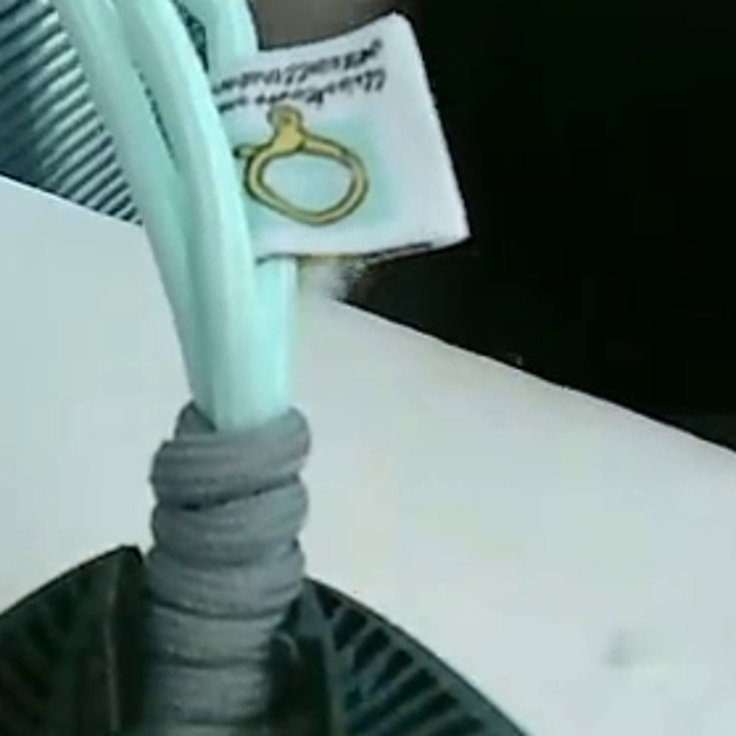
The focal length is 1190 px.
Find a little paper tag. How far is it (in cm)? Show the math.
Pixel: (336, 133)
Opposite edges: (308, 47), (367, 255)
Size in the image = sqrt((367 - 308)**2 + (255 - 47)**2) = 216 px
Actual size ~ 2.5 cm
Depth = focal length * actual size / size in the image = 1190 * 2.5 / 216 = 13.8 cm
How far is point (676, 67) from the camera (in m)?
0.415
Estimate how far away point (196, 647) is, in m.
0.127
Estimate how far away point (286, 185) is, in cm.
12.9
